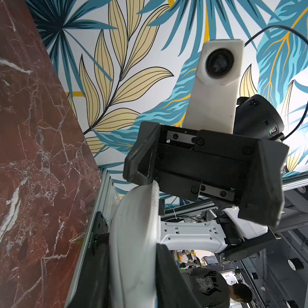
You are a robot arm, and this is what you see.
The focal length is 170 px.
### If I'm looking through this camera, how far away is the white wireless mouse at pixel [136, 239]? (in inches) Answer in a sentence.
From the lens, the white wireless mouse at pixel [136, 239] is about 3.3 inches away.

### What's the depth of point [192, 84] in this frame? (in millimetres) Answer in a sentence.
In this image, the depth of point [192, 84] is roughly 591 millimetres.

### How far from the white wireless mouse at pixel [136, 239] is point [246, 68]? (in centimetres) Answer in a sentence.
distance from point [246, 68] to the white wireless mouse at pixel [136, 239] is roughly 65.7 centimetres

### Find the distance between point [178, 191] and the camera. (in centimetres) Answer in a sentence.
Point [178, 191] appears at a camera distance of 18.3 centimetres.

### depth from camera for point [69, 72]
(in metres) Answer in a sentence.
The range from the camera to point [69, 72] is 0.532 metres.

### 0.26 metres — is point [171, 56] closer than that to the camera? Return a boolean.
false

